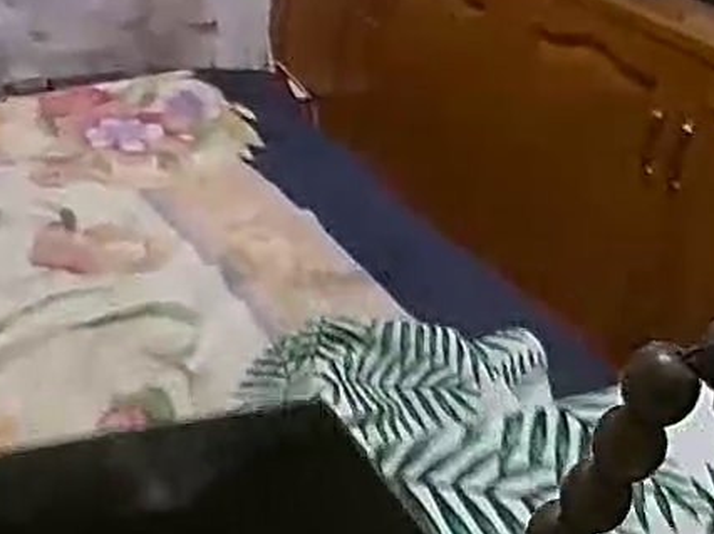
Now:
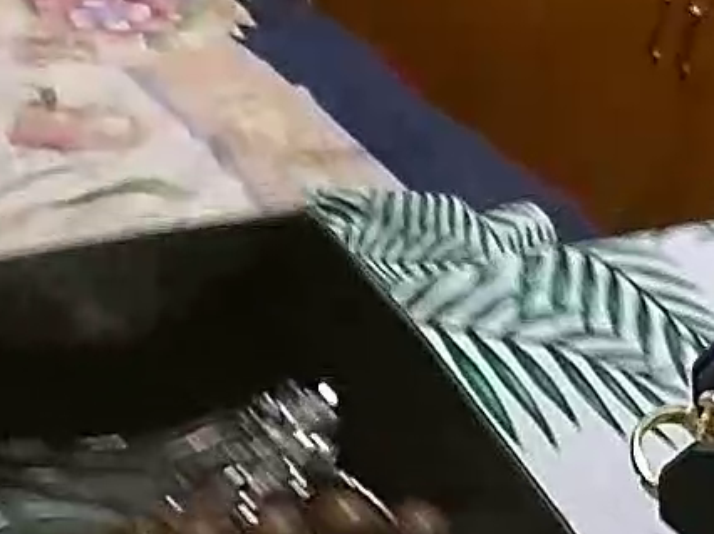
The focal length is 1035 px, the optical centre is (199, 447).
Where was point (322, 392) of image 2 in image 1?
out of view
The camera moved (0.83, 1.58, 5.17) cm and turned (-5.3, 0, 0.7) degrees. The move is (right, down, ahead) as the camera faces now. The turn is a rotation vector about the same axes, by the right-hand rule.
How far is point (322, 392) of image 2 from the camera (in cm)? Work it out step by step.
Match in image 1: out of view, so can't triangulate
Depth by eye ≈ 23.2 cm
